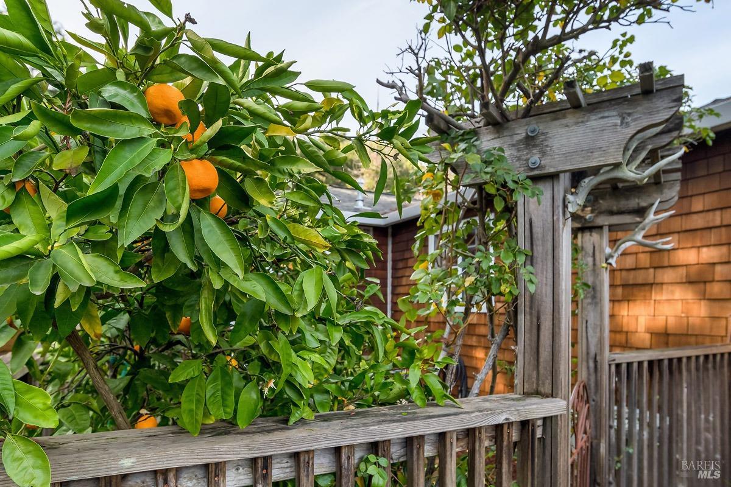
dist the green leaf @ (112, 123) to the wooden beam @ (574, 135)? -> 4.5 ft
What's the camera depth reading for the mounted antler @ (618, 175)? -> 6.8 ft
What distance separates the mounted antler @ (618, 175) from the point at (437, 277)? -> 2.4 ft
Depth-wise, the point at (440, 299) or the green leaf @ (112, 123): which comes first? -> the green leaf @ (112, 123)
depth of the wooden beam @ (574, 135) -> 5.9 ft
